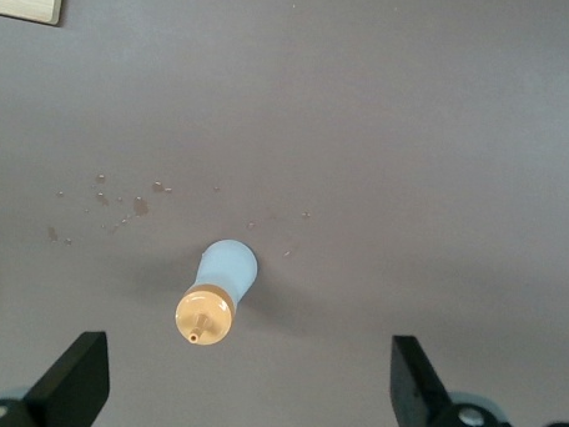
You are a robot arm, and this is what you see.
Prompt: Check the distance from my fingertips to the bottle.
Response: around 37.4 cm

